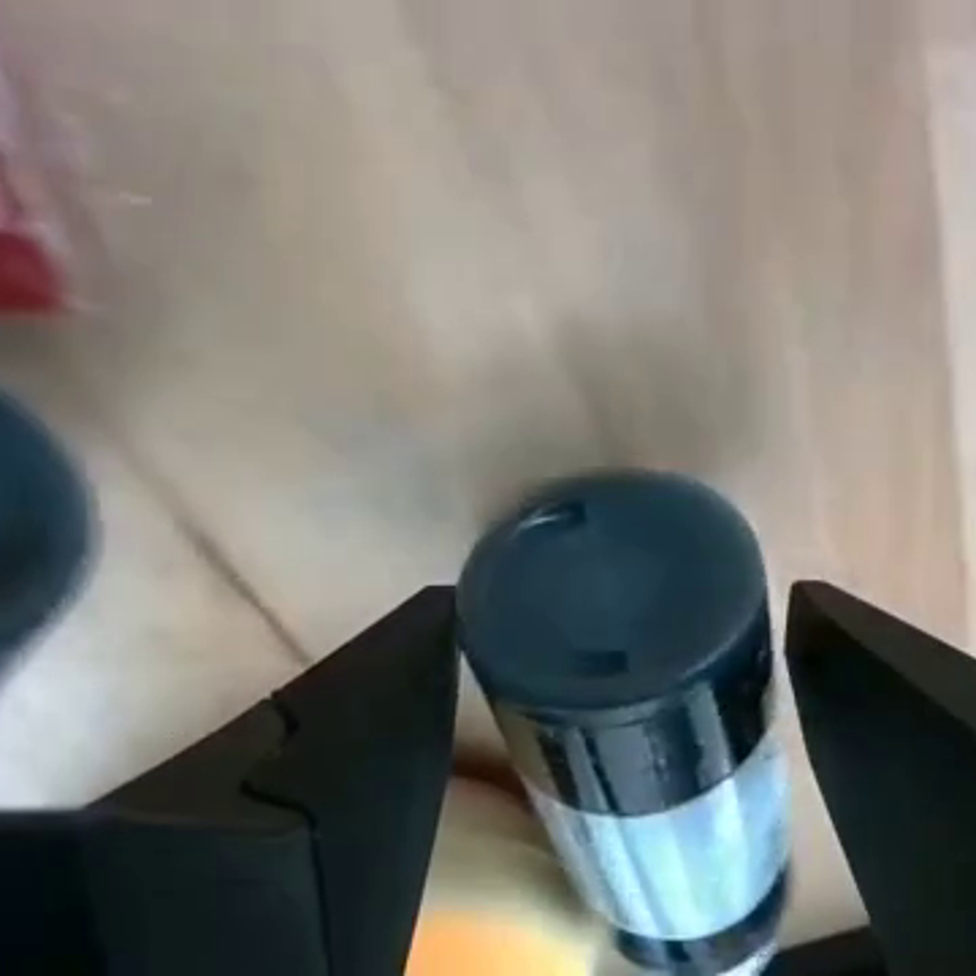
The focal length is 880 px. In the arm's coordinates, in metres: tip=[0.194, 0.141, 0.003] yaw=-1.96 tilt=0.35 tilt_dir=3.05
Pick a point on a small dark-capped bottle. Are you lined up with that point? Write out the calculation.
Small dark-capped bottle: at (619, 706)
Where the gripper would land: (644, 627)
Gap right in the picture ≈ -0.006 m
Gap up in the picture ≈ 0.010 m (as if seen from straight overhead; perspective puts the point's pixel below the landing spot)
Picture right, in the arm's axes = (cos(yaw), sin(yaw)) = (cos(-1.96), sin(-1.96)) = (-0.379, -0.925)
Picture up, in the arm's axes = (-sin(yaw), cos(yaw)) = (0.925, -0.379)
Move = gap right · picture right + gap up · picture up = -0.006 · (-0.379, -0.925) + 0.010 · (0.925, -0.379) = (0.012, 0.002) m
New position = tip + move = (0.194, 0.141) + (0.012, 0.002) = (0.206, 0.143) m
Length of the move = √(0.012² + 0.002²) = 0.012 m
Lined up (within 0.02 m)? 0.012 < 0.02, so yes
